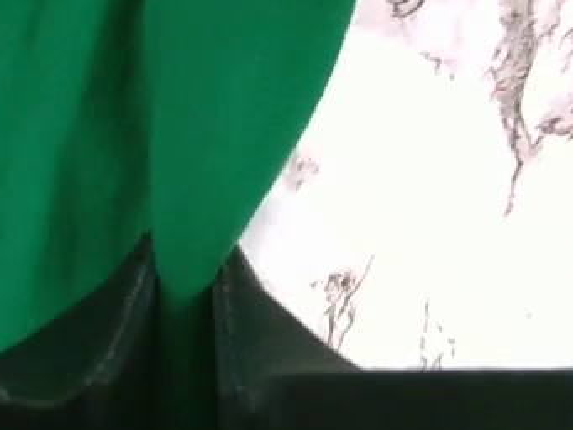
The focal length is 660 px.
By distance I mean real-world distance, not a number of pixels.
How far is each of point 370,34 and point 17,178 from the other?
0.367 feet

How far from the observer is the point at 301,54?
0.12 metres

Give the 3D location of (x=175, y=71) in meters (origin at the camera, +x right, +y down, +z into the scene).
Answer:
(-0.021, -0.027, 0.121)

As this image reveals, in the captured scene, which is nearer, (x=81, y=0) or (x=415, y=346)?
(x=81, y=0)

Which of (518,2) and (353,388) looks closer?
(353,388)

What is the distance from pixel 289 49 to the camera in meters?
0.11

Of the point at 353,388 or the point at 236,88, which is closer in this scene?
the point at 353,388

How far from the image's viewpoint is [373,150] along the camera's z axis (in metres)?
0.21

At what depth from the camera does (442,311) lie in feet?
0.75

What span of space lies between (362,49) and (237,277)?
0.11 meters

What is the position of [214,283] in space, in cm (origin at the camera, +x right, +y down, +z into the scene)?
(-1.3, 1.2, 11.5)

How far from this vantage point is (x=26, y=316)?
0.507 feet

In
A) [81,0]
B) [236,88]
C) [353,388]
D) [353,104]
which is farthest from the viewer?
[353,104]

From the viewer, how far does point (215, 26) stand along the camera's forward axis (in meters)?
0.12

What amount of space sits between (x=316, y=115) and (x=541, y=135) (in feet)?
0.28

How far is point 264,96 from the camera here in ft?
0.38

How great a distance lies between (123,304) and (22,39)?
0.09 m

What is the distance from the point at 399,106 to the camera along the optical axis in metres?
0.21

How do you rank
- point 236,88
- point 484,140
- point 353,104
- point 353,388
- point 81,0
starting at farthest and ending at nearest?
point 484,140, point 353,104, point 81,0, point 236,88, point 353,388

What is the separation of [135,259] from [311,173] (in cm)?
8.9

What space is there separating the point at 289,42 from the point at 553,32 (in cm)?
14.7

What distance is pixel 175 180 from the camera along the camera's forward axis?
116 millimetres

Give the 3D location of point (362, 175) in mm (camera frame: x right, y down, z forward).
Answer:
(23, -12, 208)
